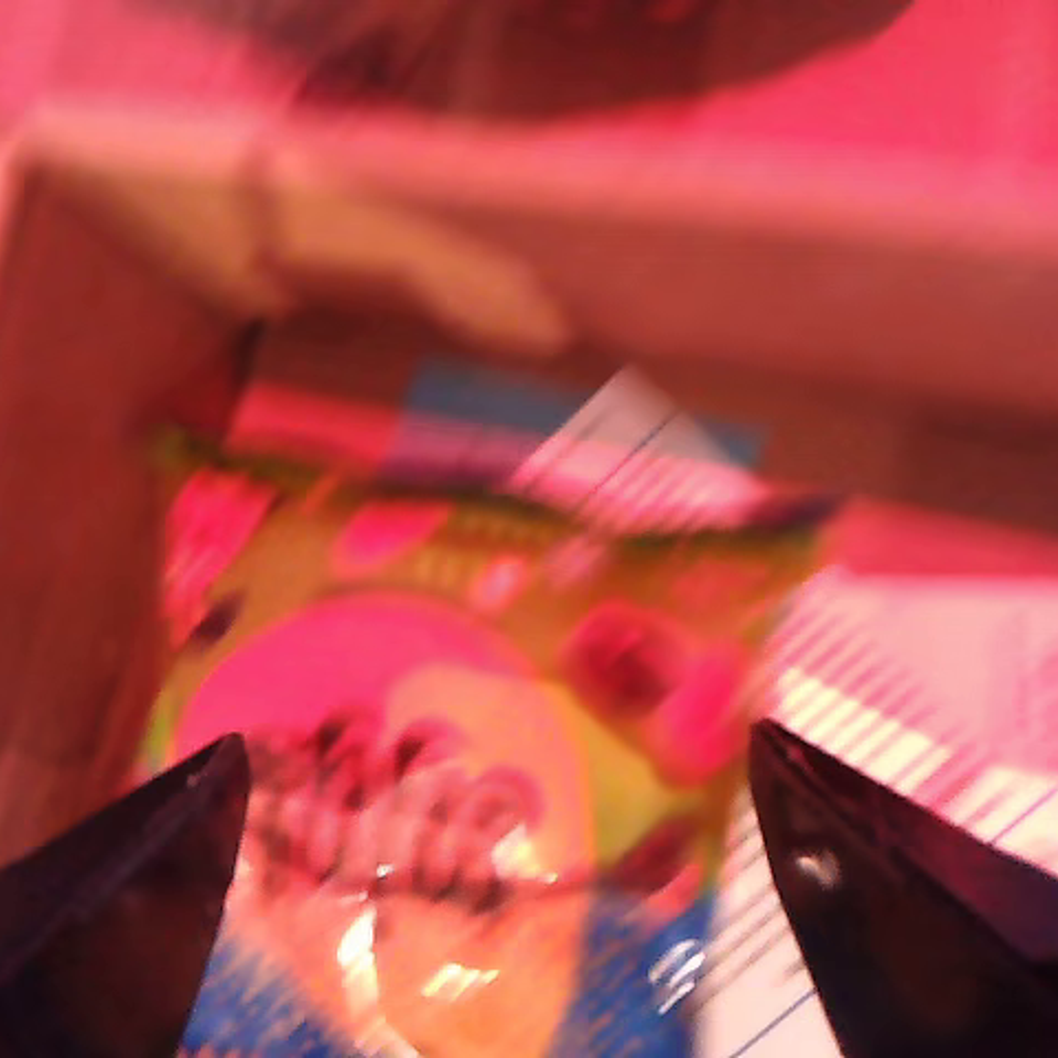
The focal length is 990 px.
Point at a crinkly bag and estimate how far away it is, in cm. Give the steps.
Position in the image: (488, 695)
Edge pixels: (146, 748), (727, 803)
Span in pixels = √((727 - 146)² + (803 - 748)²) = 584 px
Actual span ≈ 8.4 cm
Depth = focal length × actual span / span in pixels = 990 × 8.4 / 584 = 14.2 cm
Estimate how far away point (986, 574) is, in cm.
15.0
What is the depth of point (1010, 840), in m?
0.141
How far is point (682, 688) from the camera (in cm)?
13.3
